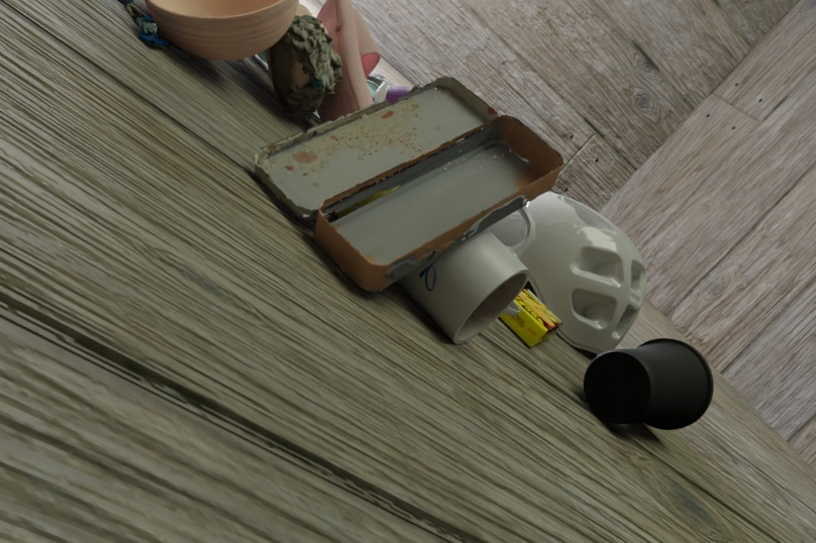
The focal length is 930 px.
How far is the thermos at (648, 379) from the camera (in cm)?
101.2
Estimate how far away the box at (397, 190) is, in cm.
73.2
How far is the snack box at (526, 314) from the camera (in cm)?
102.2
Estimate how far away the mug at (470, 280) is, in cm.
75.5
